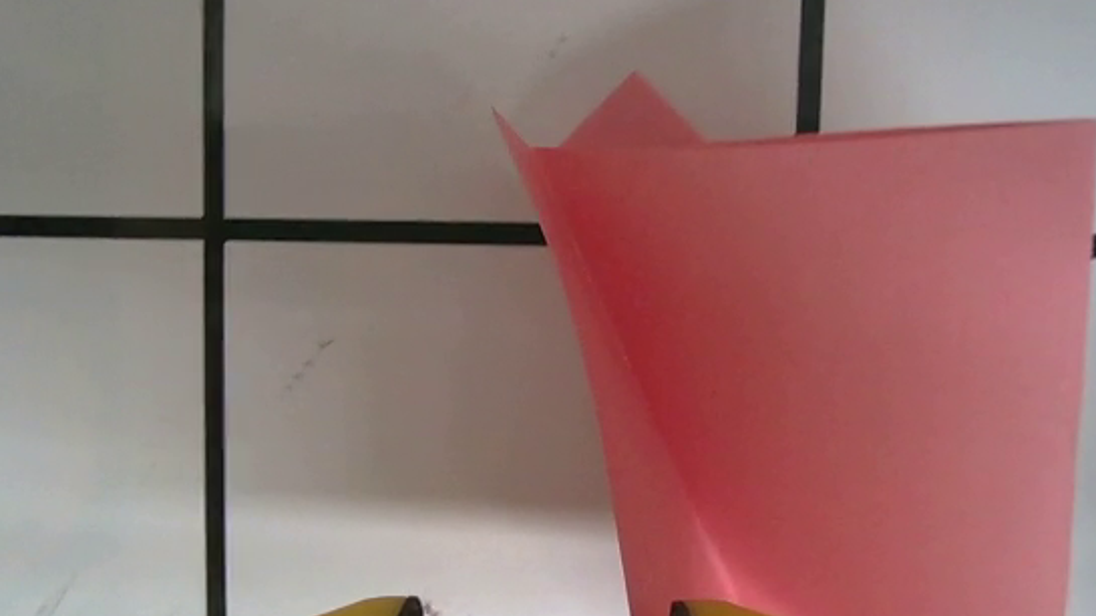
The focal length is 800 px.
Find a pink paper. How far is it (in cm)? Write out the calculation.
Pixel: (831, 325)
Endpoints: (599, 406), (1076, 435)
Span in pixels = √((1076 − 599)² + (435 − 406)²) = 478 px
Actual span ≈ 7.7 cm
Distance = focal length × actual span / span in pixels = 800 × 7.7 / 478 = 12.9 cm
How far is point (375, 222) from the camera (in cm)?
13.5
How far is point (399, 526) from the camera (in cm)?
13.8
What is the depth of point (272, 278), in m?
0.14
